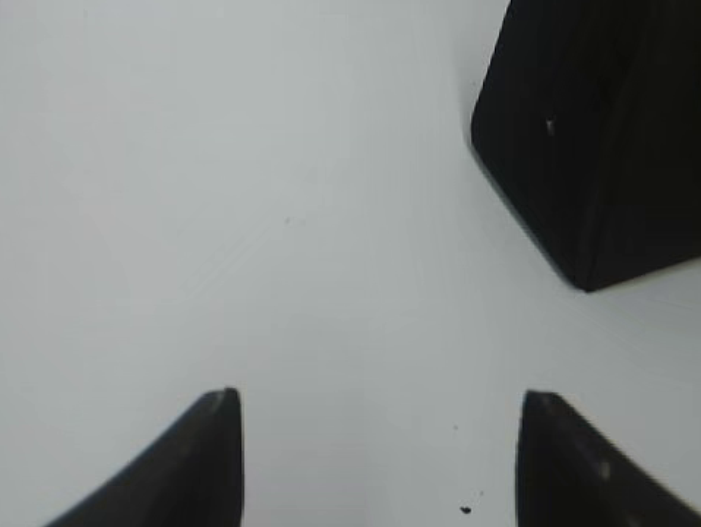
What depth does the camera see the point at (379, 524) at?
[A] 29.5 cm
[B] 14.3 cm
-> A
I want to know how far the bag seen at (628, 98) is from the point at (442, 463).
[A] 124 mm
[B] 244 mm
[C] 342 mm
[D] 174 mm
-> D
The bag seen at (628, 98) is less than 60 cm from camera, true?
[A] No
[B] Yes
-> B
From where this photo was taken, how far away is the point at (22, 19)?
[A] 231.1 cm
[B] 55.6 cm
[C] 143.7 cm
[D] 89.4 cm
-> B
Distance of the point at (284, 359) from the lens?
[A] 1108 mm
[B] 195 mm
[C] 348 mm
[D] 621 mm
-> C
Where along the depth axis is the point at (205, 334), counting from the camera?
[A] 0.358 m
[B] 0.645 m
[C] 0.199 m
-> A
